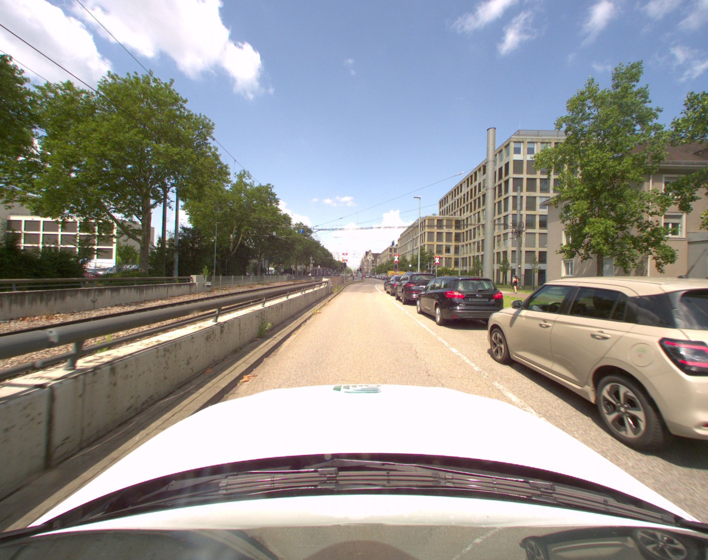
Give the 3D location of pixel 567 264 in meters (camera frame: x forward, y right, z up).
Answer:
(30.82, 22.01, 1.64)

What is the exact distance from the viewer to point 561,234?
31.4m

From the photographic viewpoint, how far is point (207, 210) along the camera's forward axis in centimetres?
4411

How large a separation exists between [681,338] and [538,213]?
6912 centimetres

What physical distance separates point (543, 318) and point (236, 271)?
177 ft

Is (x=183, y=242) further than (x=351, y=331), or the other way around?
(x=183, y=242)

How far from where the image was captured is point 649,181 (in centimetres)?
2216

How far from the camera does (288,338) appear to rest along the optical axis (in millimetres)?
6906

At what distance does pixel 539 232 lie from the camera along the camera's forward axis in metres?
60.5

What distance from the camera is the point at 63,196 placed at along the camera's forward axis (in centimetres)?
2182

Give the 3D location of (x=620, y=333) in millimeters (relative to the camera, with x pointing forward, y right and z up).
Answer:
(2757, 2443, -485)

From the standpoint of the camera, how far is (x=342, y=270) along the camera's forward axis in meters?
51.6

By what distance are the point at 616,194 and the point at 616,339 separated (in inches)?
1031

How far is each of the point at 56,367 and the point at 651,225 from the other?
27.7 metres

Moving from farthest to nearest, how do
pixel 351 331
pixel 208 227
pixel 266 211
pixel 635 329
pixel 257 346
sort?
pixel 266 211
pixel 208 227
pixel 351 331
pixel 257 346
pixel 635 329

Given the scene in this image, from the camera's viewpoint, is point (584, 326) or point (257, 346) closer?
point (584, 326)

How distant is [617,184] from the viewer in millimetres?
20787

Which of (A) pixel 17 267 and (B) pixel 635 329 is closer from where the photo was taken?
(B) pixel 635 329

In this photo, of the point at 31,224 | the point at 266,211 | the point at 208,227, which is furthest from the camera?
the point at 31,224

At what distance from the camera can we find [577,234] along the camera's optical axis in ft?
72.1

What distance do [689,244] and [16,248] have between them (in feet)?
152

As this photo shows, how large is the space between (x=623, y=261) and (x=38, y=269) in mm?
39179

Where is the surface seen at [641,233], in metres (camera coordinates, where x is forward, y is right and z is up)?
(21.10, 20.34, 3.25)
